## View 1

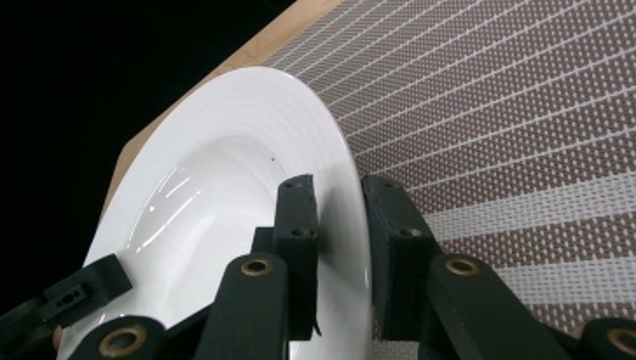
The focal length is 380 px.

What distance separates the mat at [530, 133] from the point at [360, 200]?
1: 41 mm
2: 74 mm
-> 2
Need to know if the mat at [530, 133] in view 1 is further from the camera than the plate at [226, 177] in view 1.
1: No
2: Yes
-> 1
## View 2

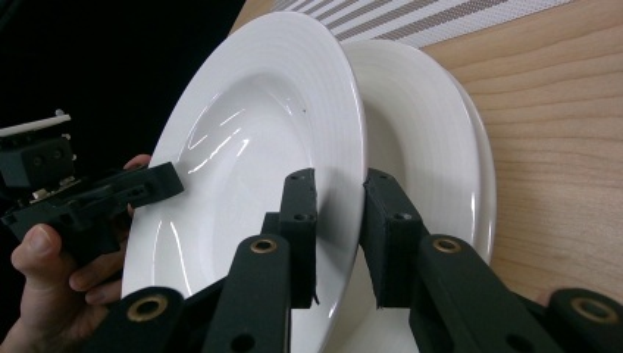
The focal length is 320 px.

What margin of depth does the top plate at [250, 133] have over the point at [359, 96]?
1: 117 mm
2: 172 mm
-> 1
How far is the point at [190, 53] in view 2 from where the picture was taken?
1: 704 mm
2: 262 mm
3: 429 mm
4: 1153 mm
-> 4
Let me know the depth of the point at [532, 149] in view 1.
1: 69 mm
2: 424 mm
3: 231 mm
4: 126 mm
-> 4
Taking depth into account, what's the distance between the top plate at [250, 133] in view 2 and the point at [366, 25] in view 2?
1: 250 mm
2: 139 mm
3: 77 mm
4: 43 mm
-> 2
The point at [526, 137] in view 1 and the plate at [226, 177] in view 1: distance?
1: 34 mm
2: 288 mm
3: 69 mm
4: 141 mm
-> 4
